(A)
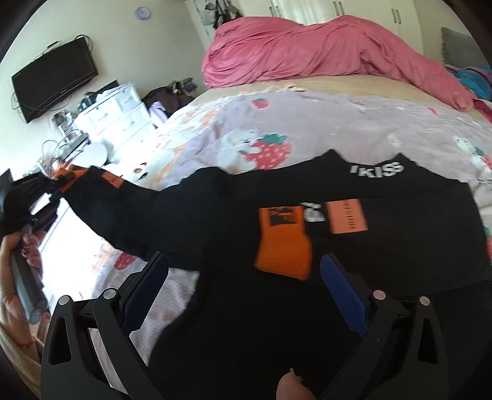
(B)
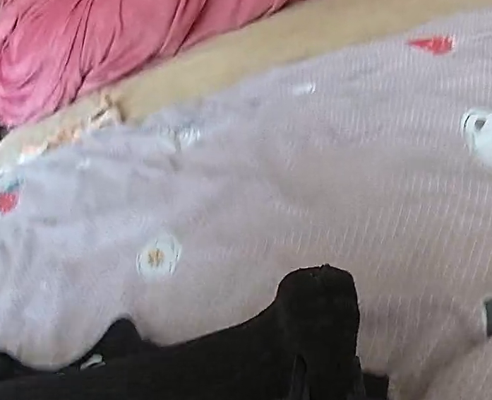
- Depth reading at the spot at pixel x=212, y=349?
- 18.1 centimeters.
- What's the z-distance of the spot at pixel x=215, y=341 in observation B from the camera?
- 18.4 centimeters.
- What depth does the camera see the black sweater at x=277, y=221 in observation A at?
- 21.1 centimeters.
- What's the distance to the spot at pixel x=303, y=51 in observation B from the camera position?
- 59.5 centimeters.
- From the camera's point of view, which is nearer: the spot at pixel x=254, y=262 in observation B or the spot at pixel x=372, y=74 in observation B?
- The spot at pixel x=254, y=262 in observation B.
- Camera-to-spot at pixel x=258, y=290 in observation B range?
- 23.9 centimeters.
